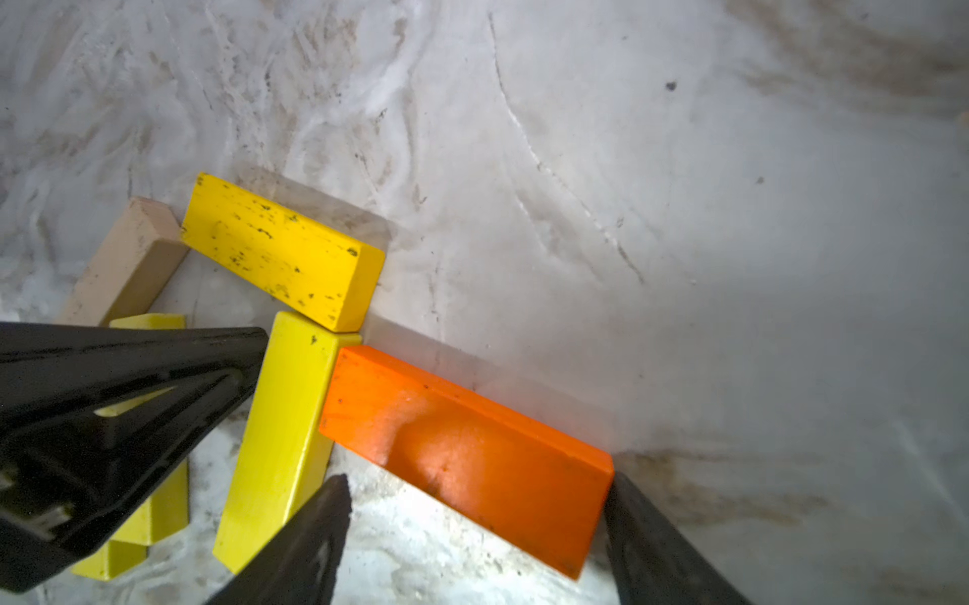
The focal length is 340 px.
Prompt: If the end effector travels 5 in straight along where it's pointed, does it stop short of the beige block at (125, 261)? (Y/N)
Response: N.

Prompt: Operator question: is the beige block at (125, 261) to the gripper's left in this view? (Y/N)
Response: Y.

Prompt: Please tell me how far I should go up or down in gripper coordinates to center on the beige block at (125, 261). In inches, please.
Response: 1.3 in up.

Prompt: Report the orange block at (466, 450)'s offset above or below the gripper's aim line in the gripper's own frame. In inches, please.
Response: 0.3 in up.

